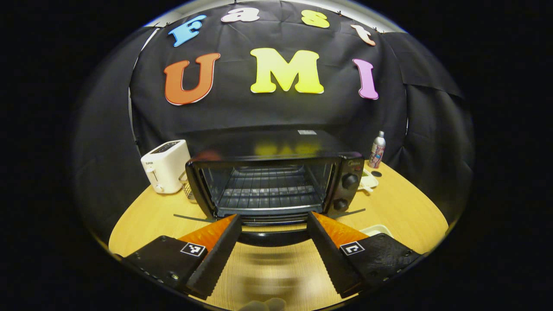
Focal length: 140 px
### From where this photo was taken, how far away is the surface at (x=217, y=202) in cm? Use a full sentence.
Judging by eye, the surface at (x=217, y=202) is 27.6 cm from the camera.

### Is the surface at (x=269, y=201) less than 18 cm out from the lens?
No

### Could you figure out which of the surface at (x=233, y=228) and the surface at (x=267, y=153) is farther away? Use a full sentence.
Depth comparison of the surface at (x=233, y=228) and the surface at (x=267, y=153): the farther is the surface at (x=267, y=153).

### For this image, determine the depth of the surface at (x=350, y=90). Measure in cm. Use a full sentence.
Along the camera's viewing axis, the surface at (x=350, y=90) is 52.5 cm out.

